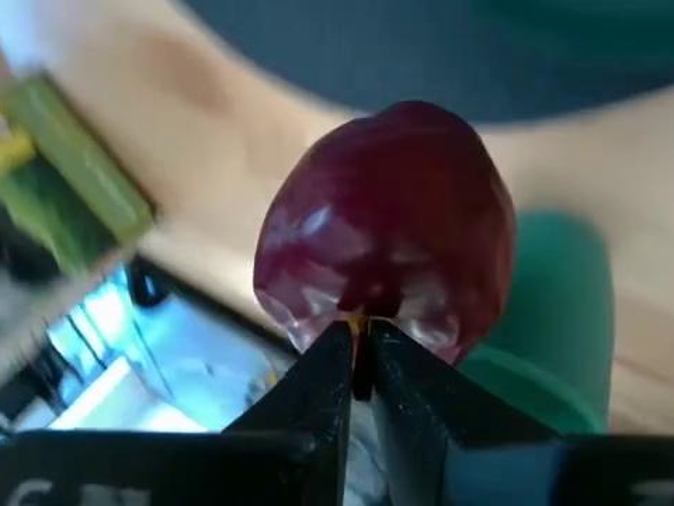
### Q: distance between the spot at pixel (257,87) and the spot at pixel (4,61)?
A) 29.9 centimeters
B) 56.2 centimeters
A

### Relative to the spot at pixel (577,449), how far back does the spot at pixel (4,61) sit?
A) 36.3 centimeters
B) 20.5 centimeters
A

### Tell me the depth offset from the spot at pixel (621,66) to the spot at pixel (291,363).
A) 4.8 centimeters
B) 8.8 centimeters
C) 16.4 centimeters
D) 30.4 centimeters
D

### Any idea how far the spot at pixel (577,449) is from the spot at pixel (392,412)?
A) 5.0 centimeters
B) 2.4 centimeters
A

### Length of the straight line joining the spot at pixel (621,66) and the spot at pixel (121,38)?
A) 16.3 centimeters
B) 52.1 centimeters
C) 9.1 centimeters
D) 29.1 centimeters
D

### What is the depth value of the spot at pixel (121,38)?
A) 56.6 centimeters
B) 29.9 centimeters
C) 106.8 centimeters
B

### How far is the spot at pixel (392,412) from where the picture was taken?
A) 2.0 centimeters
B) 4.1 centimeters
C) 16.6 centimeters
D) 8.3 centimeters
D

